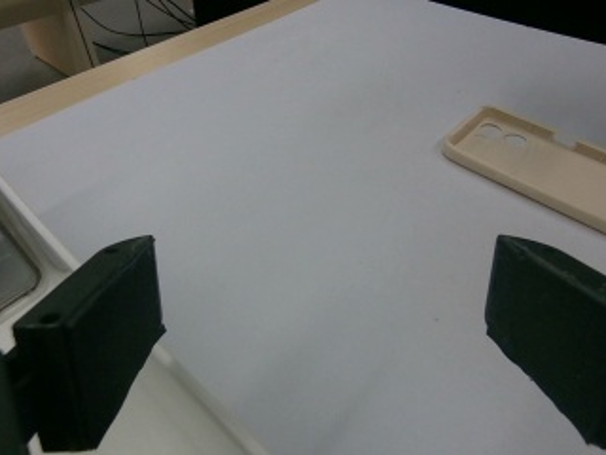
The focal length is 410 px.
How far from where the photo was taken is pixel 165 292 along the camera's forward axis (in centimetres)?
23.3

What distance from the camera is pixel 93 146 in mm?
327

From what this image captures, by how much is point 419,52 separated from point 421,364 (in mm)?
370

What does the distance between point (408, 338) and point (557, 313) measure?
149mm

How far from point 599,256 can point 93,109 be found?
0.412m

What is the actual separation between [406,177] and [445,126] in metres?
0.084

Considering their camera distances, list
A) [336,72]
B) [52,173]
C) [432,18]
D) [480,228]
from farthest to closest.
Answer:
[432,18]
[336,72]
[52,173]
[480,228]

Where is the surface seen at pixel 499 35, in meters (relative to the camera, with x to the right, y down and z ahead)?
(0.231, -0.227, 0.489)

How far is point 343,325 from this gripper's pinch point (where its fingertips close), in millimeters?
120

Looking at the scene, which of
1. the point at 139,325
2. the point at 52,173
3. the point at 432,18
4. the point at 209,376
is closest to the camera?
the point at 139,325

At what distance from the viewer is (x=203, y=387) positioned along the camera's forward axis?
184 millimetres

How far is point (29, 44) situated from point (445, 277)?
2.276 meters

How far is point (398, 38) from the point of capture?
18.95 inches

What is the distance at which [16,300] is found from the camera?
221 millimetres

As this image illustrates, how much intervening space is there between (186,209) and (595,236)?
276mm

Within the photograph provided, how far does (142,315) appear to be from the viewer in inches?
3.44

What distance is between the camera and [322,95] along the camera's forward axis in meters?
0.392

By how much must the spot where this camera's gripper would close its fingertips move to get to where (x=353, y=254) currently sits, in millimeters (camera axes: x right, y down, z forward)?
(25, 10, 145)

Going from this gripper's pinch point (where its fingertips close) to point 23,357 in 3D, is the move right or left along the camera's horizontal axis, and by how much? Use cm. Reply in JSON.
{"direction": "left", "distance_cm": 5.0}

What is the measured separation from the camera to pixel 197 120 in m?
0.357

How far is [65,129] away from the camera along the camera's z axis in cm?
34.3

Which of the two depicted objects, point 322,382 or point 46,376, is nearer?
point 46,376

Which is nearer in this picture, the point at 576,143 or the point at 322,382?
the point at 322,382

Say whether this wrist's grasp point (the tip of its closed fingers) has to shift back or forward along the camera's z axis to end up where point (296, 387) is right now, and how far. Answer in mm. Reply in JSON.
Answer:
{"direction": "forward", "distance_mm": 84}

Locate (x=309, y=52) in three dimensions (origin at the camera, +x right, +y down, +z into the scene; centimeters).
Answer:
(0.7, -19.5, 45.6)

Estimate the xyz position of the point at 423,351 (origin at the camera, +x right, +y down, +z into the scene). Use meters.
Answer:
(0.062, 0.064, 0.214)
